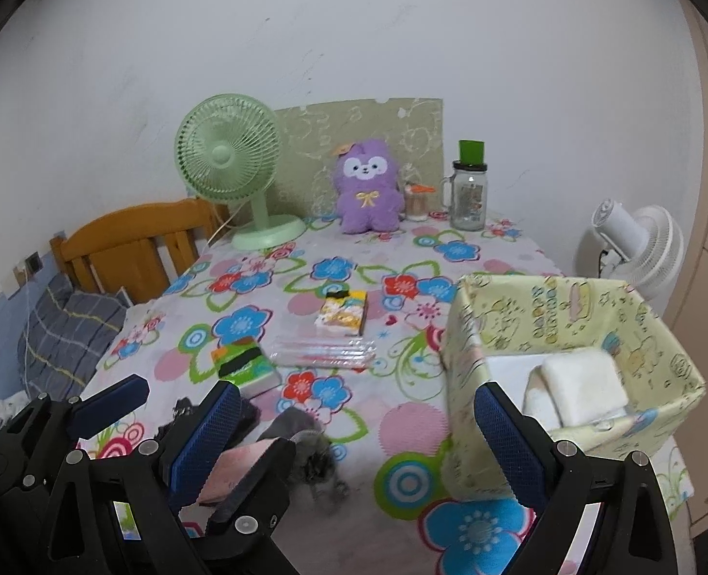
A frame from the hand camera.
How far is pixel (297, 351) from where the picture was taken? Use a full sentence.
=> Along the camera's viewing axis, pixel (297, 351) is 28.7cm out.
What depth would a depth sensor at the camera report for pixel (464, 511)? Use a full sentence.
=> The camera sees pixel (464, 511) at a depth of 15.6cm.
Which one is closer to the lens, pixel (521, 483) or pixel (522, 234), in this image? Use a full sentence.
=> Of pixel (522, 234) and pixel (521, 483), the one nearer the lens is pixel (521, 483).
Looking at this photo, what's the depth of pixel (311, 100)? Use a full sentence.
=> The camera is separated from pixel (311, 100) by 59.0cm.
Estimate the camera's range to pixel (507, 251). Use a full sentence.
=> From the lens, pixel (507, 251) is about 49.0cm away.
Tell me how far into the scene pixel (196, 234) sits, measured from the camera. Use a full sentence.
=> As far as I can tell, pixel (196, 234) is 76.9cm from the camera.
